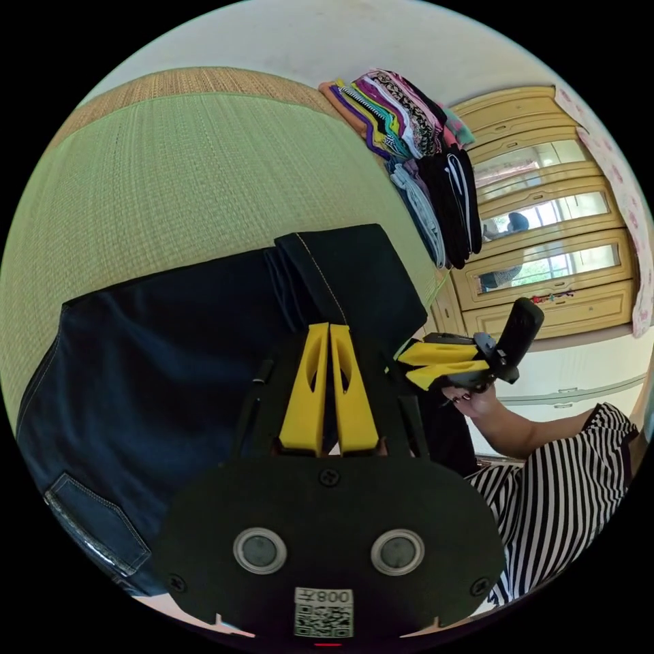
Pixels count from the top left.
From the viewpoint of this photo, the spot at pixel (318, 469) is 4.9 centimeters away.
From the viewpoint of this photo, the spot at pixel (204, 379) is 18.3 centimeters away.
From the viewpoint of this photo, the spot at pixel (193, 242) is 19.8 centimeters away.
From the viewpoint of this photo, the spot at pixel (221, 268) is 21.0 centimeters away.
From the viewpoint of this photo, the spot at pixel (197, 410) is 16.9 centimeters away.
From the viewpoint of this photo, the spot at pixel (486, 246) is 119.1 centimeters away.
